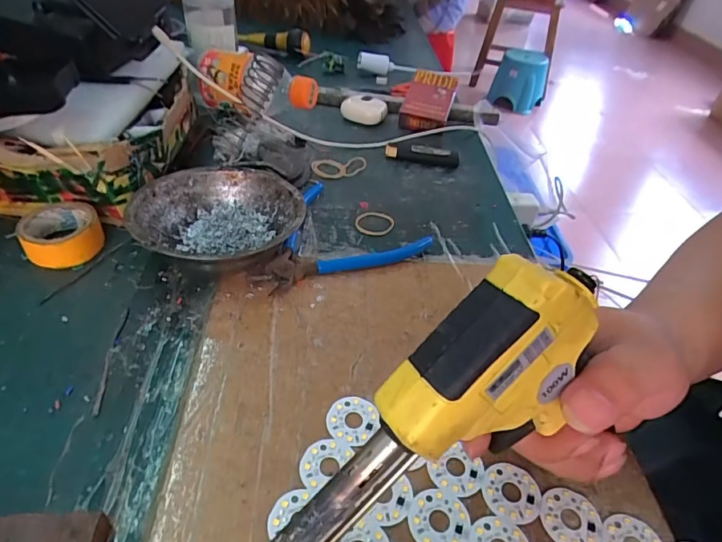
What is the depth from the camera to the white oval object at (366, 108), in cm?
58.1
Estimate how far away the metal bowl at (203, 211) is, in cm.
36.6
